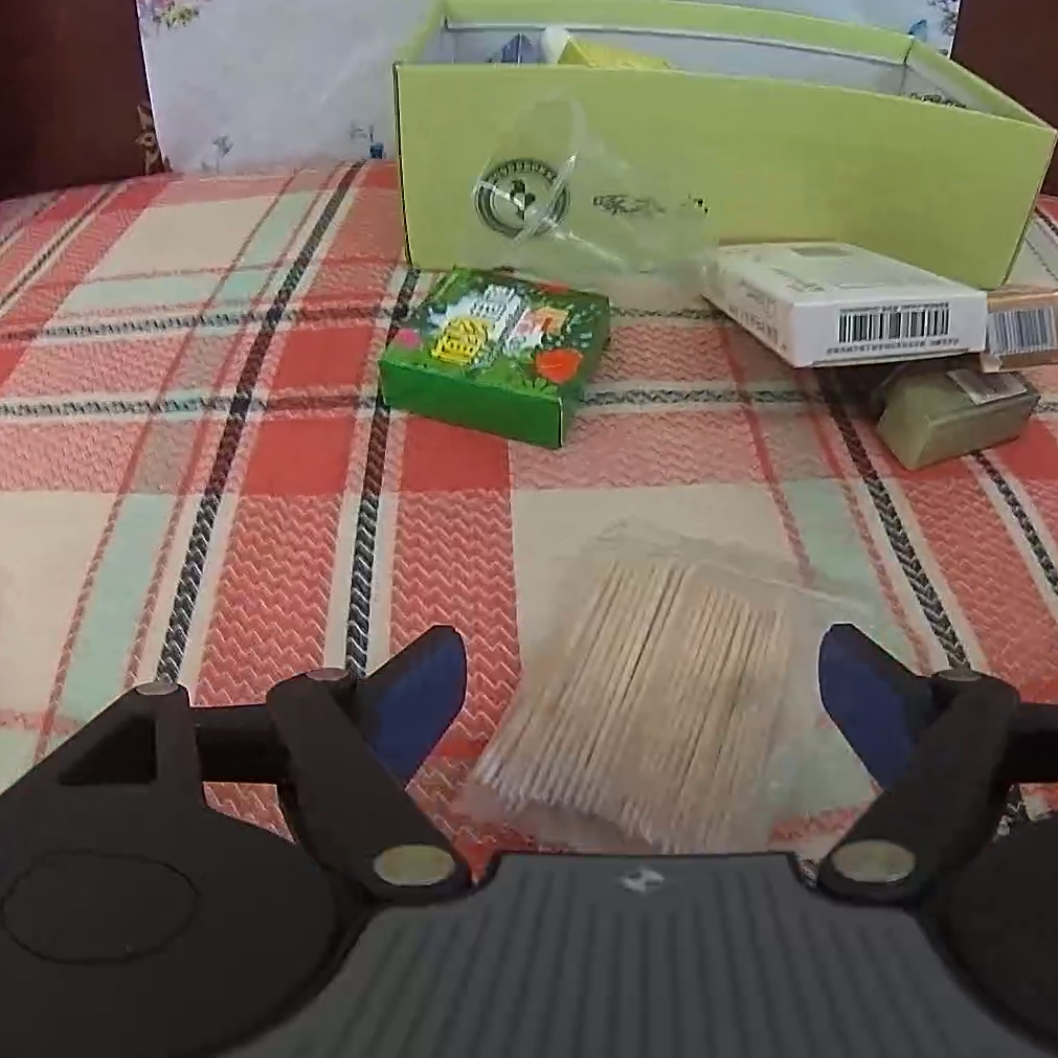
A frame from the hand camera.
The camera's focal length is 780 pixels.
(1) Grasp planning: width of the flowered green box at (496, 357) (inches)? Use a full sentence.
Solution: The real-world width of the flowered green box at (496, 357) is close to 2.5 in.
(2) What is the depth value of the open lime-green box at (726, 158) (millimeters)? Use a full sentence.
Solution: The z-distance from the camera to the open lime-green box at (726, 158) is 280 mm.
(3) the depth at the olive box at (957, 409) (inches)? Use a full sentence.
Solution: From where the picture was taken, the olive box at (957, 409) is about 9.3 in away.
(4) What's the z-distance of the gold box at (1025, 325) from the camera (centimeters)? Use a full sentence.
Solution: From where the picture was taken, the gold box at (1025, 325) is about 22.3 cm away.
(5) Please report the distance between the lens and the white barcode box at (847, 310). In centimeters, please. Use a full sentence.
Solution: The z-distance from the camera to the white barcode box at (847, 310) is 20.7 cm.
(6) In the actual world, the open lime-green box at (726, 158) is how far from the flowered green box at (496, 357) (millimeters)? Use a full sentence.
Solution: In the real scene, the open lime-green box at (726, 158) and the flowered green box at (496, 357) are separated by 122 mm, point to point.
